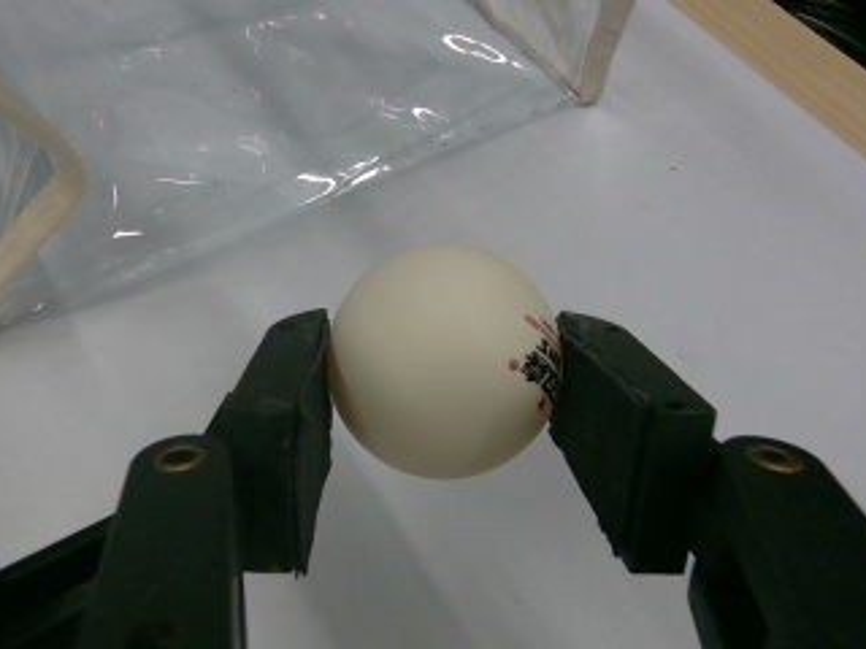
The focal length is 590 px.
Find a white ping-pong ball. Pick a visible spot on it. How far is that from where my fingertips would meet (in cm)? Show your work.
Where the fingertips would meet: pixel (440, 358), depth ≈ 11.2 cm
White ping-pong ball: pixel (442, 363), depth ≈ 7.6 cm
Forward = object depth - fingertip depth = 7.6 - 11.2 = -3.6 cm
Right of the fingertips ≈ -0.3 cm
Down from the fingertips ≈ -0.1 cm
Distance = √(forward² + right² + down²) = √((-3.6)² + (-0.3)² + (-0.1)²) = 3.6 cm
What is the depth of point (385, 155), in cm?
21.8
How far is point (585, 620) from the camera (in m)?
0.147
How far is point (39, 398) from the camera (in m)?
0.160
